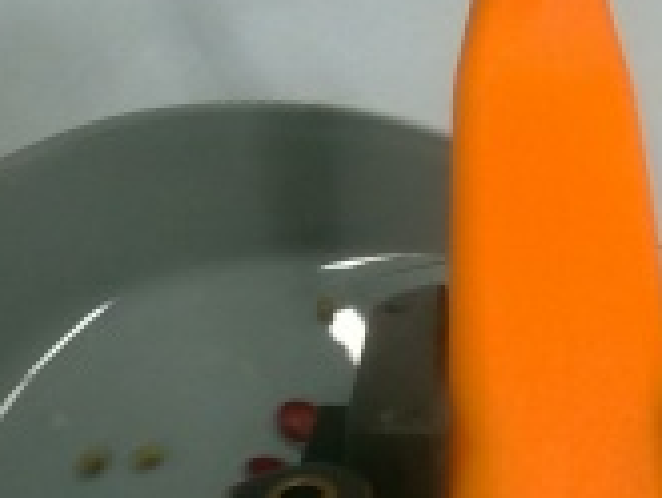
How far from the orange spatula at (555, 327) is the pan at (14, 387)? roughly 0.155 m
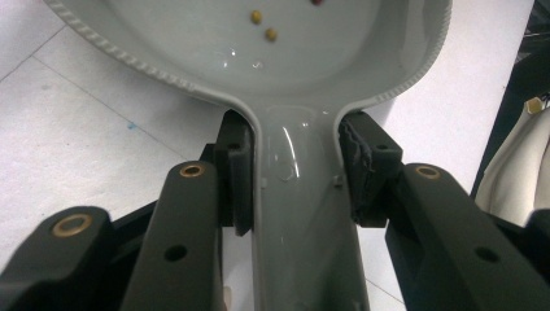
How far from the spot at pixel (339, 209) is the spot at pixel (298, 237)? roughly 0.015 m
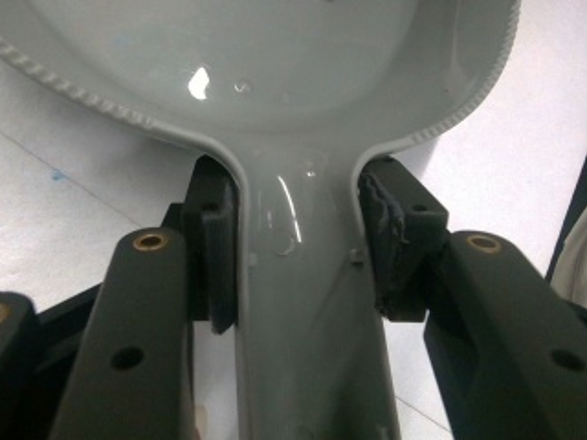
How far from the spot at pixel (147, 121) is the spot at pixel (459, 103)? roughly 0.082 m
